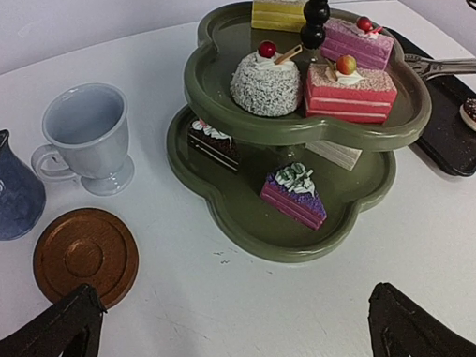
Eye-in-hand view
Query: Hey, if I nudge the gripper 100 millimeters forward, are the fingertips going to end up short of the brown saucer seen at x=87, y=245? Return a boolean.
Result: True
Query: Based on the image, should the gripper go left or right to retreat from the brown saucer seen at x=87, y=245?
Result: right
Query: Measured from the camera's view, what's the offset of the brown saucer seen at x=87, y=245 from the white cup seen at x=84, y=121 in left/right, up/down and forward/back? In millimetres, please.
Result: 16 right; 125 down; 35 back
